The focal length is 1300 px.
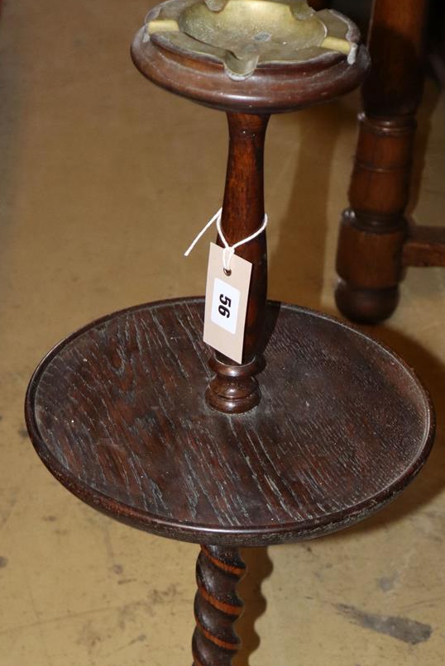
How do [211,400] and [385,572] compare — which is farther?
[385,572]

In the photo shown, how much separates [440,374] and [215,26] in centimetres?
131

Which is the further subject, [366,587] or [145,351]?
[366,587]

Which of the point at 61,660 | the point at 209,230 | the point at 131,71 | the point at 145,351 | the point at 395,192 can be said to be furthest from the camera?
the point at 131,71

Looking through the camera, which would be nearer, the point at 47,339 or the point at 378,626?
the point at 378,626

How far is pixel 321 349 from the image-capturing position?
1.31 m

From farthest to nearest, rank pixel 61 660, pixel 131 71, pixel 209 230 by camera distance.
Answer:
pixel 131 71 → pixel 209 230 → pixel 61 660

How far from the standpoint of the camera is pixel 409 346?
236 centimetres

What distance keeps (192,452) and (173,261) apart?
1.45 meters

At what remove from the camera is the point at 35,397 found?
1.22 meters

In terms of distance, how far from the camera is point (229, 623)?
4.39 ft

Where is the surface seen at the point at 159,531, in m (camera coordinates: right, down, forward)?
(-0.05, 0.17, 1.09)

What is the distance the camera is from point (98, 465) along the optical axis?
1.15 metres

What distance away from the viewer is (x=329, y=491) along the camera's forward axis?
1.12m

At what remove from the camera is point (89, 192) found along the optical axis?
2.87 m

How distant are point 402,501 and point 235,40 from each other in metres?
1.11

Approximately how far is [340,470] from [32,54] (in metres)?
2.57

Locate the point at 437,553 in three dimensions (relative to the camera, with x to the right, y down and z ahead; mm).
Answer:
(319, 326, 1909)

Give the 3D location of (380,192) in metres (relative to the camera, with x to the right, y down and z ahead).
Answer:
(0.28, -0.24, 2.29)

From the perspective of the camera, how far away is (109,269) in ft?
8.43

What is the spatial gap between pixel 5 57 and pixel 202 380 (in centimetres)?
242

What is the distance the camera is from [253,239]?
3.76 ft

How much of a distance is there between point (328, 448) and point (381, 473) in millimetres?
56
